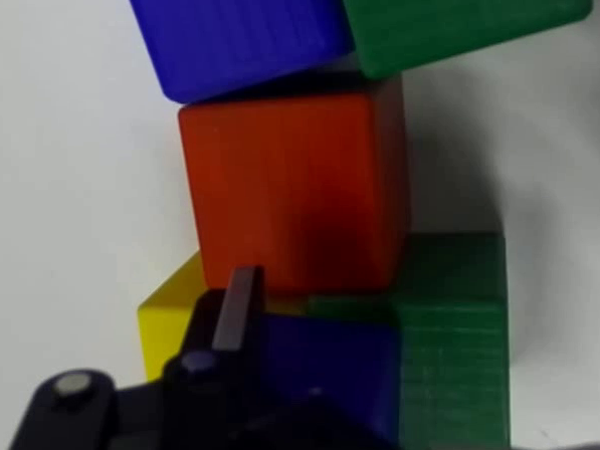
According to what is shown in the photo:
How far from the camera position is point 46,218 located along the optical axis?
255 millimetres

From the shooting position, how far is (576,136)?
0.196 meters

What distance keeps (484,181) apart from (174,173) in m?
0.103

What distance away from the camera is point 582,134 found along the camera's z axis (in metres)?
0.195

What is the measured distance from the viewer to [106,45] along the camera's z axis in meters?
0.225

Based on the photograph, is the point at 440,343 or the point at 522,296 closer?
the point at 440,343

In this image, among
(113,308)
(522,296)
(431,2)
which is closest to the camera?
(431,2)

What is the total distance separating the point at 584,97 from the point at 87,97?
0.519 ft

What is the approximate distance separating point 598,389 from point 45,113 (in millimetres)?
207

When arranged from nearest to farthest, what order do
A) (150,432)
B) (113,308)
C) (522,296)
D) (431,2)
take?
1. (150,432)
2. (431,2)
3. (522,296)
4. (113,308)

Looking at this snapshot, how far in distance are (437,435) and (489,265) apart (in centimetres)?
4.7

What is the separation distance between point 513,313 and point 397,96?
0.266 feet

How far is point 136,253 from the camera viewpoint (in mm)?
250

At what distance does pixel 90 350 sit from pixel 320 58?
0.167 m

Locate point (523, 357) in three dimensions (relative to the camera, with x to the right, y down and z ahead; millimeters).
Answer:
(73, 43, 224)

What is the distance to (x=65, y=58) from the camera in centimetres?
23.1

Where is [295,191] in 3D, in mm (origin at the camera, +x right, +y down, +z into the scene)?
(-1, -8, 170)

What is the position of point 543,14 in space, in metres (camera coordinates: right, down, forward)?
(0.051, -0.044, 0.141)

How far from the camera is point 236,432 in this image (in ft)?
0.325

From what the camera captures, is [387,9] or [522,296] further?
[522,296]

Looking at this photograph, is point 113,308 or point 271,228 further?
point 113,308

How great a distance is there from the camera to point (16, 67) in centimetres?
23.7

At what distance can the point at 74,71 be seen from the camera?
231 millimetres
